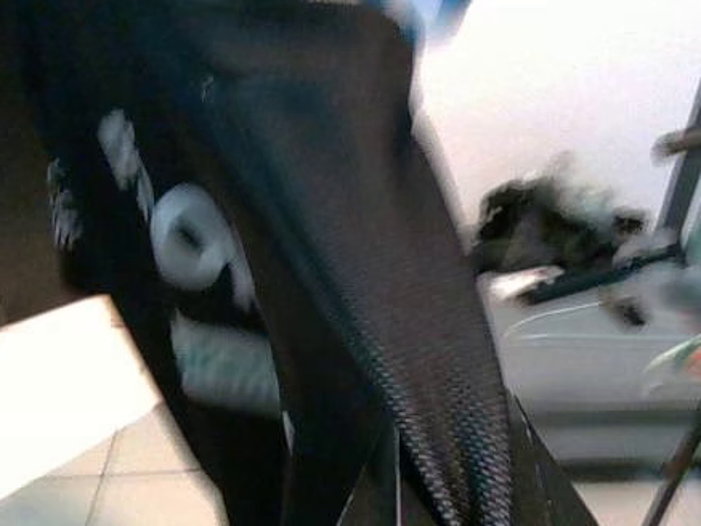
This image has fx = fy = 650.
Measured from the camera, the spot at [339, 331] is ten centimetres away.
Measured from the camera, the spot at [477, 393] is nine centimetres away.
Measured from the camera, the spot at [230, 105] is fourteen centimetres away.
